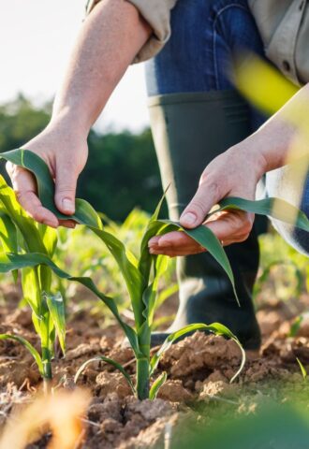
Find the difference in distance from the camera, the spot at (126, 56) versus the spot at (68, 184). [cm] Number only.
25
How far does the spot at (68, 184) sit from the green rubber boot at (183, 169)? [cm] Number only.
40
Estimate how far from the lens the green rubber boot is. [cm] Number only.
155
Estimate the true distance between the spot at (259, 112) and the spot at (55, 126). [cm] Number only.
43
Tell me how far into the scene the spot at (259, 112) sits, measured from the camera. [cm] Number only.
156
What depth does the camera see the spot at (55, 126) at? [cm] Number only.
124
